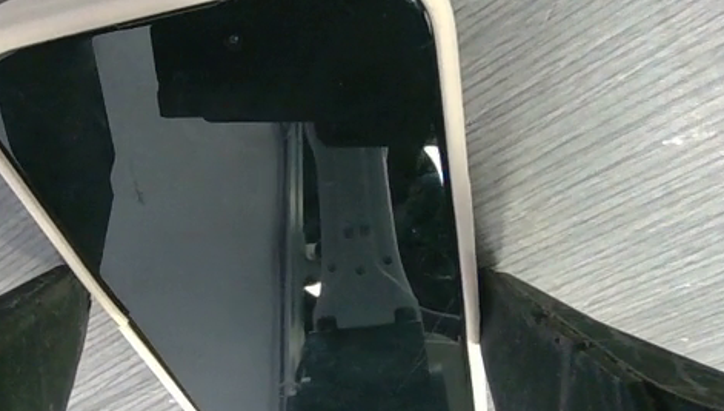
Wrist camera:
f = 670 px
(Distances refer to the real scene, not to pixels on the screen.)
Pixel (591, 262) and pixel (701, 336) are 50mm apart.
Between pixel (683, 96) and pixel (620, 219), the one lying at greater depth is pixel (620, 219).
The estimated depth of pixel (495, 40) from the camera is 109mm.
Between pixel (315, 253) and pixel (701, 336), the object deeper in the scene is pixel (701, 336).
